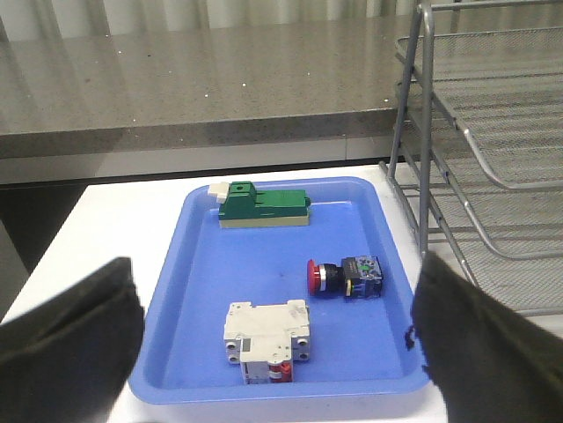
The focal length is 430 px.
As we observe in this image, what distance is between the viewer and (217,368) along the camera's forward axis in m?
0.397

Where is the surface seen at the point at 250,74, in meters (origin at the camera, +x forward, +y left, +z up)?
(0.820, 0.061, 0.222)

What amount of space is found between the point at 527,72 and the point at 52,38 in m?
1.147

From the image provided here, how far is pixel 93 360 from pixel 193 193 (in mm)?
520

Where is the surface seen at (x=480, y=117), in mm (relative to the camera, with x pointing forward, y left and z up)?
(454, -207, 77)

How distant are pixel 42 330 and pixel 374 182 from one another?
0.605 metres

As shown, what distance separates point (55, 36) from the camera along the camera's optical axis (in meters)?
1.169

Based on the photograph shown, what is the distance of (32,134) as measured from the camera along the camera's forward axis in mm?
648

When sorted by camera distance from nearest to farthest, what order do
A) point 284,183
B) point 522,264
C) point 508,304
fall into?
point 508,304, point 522,264, point 284,183

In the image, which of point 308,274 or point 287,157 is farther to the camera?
point 287,157

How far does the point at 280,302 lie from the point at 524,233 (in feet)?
0.995

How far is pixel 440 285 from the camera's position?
96mm

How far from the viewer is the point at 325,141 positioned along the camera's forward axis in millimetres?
673

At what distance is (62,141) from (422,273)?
0.668m

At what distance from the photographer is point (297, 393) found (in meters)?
0.343

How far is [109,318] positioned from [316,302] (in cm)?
38.4

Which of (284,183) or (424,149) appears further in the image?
(284,183)

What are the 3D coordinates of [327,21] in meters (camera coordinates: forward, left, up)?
(1.142, -0.120, 0.448)

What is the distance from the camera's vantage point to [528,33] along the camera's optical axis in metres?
0.609

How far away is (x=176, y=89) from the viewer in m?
0.772

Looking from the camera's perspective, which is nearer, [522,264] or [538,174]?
[538,174]

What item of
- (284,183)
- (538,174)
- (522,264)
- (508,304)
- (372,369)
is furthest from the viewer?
(284,183)

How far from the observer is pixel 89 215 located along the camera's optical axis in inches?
24.51
